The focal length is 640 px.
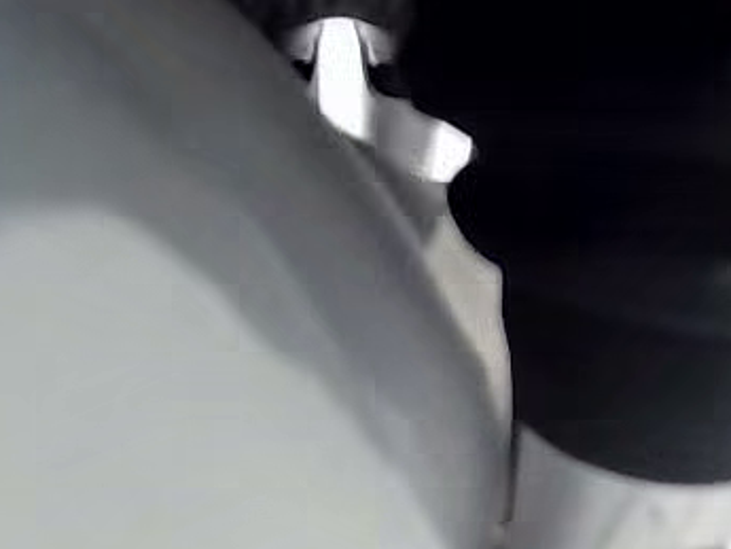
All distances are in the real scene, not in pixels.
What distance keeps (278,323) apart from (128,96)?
2.8 cm

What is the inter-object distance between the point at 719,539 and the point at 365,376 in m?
0.033

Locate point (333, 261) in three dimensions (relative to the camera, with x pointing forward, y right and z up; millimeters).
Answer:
(71, -4, 1)

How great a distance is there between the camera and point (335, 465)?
0.182 ft

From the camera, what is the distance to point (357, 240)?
75 millimetres

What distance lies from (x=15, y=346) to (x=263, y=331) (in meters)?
0.024

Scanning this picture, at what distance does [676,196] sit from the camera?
6.9 cm

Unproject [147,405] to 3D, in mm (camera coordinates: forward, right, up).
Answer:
(51, -18, -11)

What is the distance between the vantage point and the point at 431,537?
6.1cm

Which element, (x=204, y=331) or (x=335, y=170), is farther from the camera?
(x=335, y=170)

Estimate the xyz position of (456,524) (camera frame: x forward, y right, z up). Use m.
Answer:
(0.064, 0.009, -0.025)

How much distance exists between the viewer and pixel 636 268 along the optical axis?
62mm

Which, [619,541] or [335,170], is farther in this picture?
[335,170]

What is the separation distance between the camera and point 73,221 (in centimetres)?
6.1

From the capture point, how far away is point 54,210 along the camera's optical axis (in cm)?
6.1

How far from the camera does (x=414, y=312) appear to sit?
0.071 metres

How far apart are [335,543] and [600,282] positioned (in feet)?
0.104

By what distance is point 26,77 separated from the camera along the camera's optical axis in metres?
0.063

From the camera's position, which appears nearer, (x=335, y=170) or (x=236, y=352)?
(x=236, y=352)

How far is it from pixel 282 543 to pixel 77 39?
0.054 meters
